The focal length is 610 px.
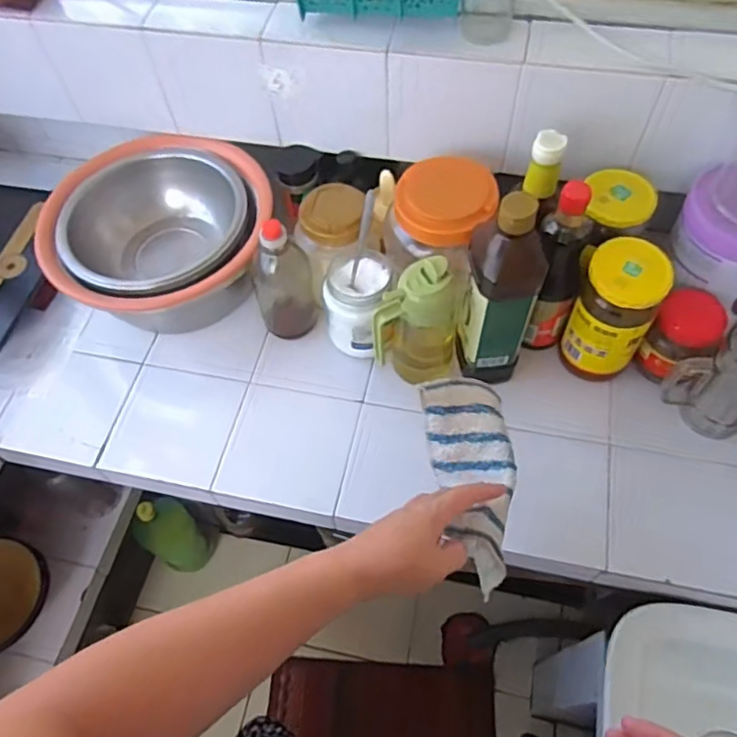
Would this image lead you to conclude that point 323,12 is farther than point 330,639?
No

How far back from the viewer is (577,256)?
67.2cm

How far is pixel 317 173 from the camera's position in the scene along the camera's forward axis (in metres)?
0.821

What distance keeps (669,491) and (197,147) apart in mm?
761

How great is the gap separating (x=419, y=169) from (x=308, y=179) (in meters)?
0.197

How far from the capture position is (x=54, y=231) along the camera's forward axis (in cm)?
76.6

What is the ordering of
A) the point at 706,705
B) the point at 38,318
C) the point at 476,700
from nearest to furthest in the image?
the point at 38,318
the point at 706,705
the point at 476,700

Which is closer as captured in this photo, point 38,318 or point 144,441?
point 144,441

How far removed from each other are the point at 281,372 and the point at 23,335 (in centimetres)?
35.8

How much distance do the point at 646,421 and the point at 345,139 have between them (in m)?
0.528

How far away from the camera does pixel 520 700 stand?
47.52 inches

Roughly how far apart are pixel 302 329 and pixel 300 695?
0.813 meters

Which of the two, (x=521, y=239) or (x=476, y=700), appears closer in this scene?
(x=521, y=239)

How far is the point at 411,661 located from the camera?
4.122ft

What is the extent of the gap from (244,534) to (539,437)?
72.3 cm

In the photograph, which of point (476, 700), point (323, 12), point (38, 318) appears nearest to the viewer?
point (323, 12)

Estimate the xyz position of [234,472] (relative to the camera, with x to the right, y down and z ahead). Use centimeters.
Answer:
(-16.1, 12.5, 73.1)

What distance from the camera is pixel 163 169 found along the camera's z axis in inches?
31.96

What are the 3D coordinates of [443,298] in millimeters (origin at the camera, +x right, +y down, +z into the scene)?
(83, -77, 670)

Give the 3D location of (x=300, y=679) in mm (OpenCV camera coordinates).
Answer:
(-138, 627, 1222)

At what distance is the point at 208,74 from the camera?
2.493 feet

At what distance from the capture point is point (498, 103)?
0.708m

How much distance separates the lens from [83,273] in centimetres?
74.4
